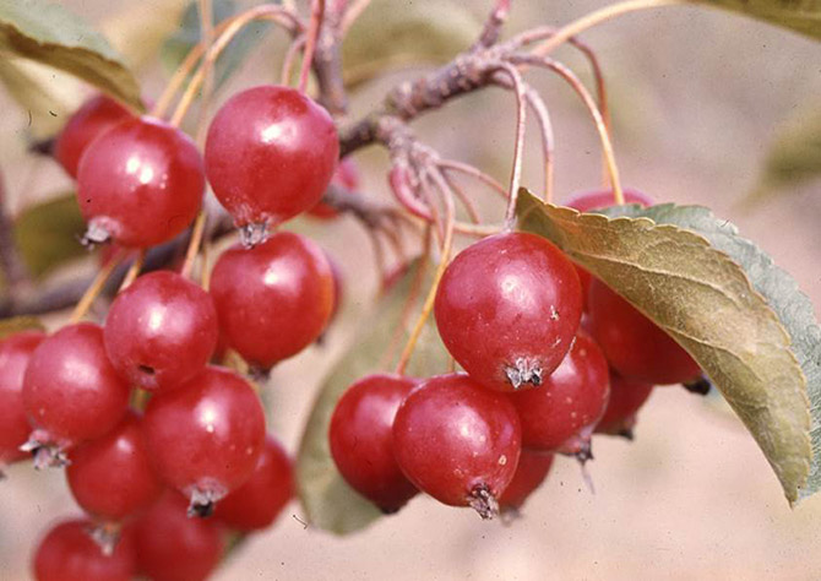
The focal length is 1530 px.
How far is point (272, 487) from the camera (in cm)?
28.8
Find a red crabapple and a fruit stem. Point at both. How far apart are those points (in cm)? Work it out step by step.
Red crabapple: pixel (270, 157), depth ≈ 23.1 cm
Fruit stem: pixel (518, 142), depth ≈ 23.0 cm
Gap across the image ≈ 3.7 cm
Depth gap = 23.1 − 23.0 = 0.1 cm
Straight-line distance = √(gap across the image² + depth gap²) = √(3.7² + 0.1²) = 3.7 cm
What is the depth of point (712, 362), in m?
0.216
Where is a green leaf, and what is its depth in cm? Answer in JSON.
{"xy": [703, 311], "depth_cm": 21.4}
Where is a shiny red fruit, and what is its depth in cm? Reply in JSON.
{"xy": [509, 309], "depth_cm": 21.5}
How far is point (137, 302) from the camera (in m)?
0.236
